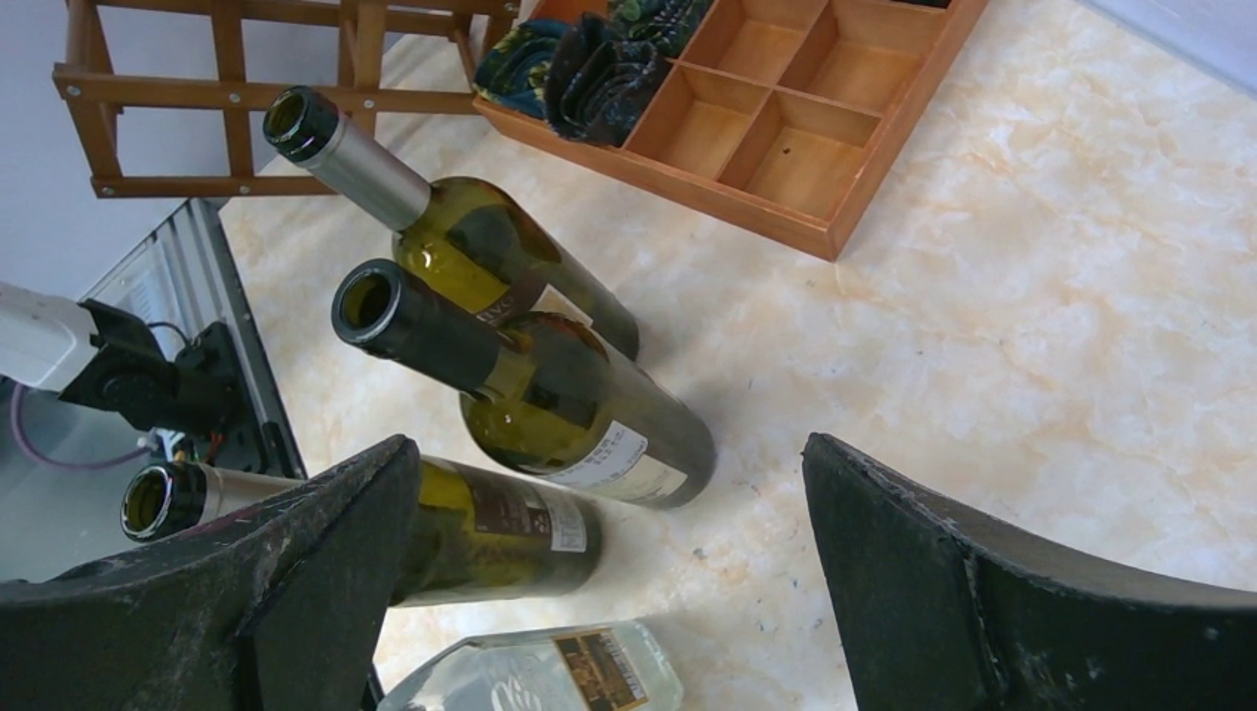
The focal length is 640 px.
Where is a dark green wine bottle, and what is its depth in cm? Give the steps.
Location: (569, 415)
Edges: (478, 443), (572, 320)
Size in pixels = √((572 − 478)² + (443 − 320)²) = 155 px
True size ≈ 6.7 cm
Distance from the camera = focal length × true size / size in pixels = 640 × 6.7 / 155 = 27.7 cm
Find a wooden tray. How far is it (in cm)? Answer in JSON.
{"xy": [778, 119], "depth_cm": 47.6}
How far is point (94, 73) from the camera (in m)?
0.485
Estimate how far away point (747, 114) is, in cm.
50.3
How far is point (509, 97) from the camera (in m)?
0.541
